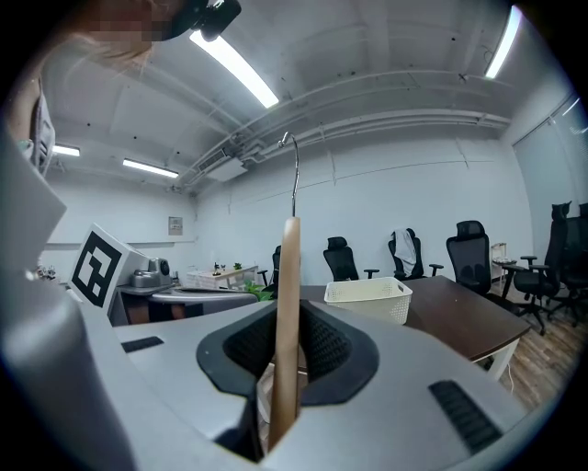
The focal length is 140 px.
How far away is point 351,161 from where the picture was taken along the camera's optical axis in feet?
6.986

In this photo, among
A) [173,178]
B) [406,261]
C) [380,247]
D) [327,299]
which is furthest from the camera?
[173,178]

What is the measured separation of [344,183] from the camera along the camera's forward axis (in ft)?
7.161

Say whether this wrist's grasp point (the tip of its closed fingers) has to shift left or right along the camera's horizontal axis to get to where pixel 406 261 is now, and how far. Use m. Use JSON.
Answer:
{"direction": "right", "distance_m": 1.568}

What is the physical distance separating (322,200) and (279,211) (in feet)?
2.850

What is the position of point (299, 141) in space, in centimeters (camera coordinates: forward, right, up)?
(205.6, 11.1, 152.4)

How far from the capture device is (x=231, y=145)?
249.5cm

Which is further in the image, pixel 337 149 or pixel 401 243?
pixel 337 149

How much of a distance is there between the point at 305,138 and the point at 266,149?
68.1 cm

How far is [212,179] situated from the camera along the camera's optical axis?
357.7 cm

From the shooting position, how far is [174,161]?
2.570 metres

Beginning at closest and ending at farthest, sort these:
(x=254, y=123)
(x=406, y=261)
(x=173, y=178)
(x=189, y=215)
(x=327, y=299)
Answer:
(x=327, y=299), (x=406, y=261), (x=254, y=123), (x=173, y=178), (x=189, y=215)

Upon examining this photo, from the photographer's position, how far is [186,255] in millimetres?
3765

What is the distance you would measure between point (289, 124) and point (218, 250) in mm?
3397

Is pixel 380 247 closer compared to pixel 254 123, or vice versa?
pixel 380 247

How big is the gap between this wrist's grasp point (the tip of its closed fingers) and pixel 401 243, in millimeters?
2175

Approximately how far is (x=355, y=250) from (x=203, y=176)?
385.5 centimetres

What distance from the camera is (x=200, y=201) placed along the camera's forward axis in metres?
4.021

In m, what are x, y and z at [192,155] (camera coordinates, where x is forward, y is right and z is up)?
(2.673, -2.436, 1.899)

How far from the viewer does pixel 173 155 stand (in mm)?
2448

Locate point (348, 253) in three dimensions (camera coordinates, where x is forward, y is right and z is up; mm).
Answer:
(2075, 863, -311)

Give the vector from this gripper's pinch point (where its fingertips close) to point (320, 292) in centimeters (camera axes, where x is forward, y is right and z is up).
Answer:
(87.4, 20.7, -38.2)

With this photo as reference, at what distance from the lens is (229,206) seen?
3353mm

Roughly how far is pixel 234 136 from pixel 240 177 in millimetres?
1477

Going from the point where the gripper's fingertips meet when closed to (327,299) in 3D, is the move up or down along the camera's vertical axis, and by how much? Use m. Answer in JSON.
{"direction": "down", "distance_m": 0.248}

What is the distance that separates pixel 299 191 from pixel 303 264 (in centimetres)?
134.4

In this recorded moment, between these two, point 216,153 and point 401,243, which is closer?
point 401,243
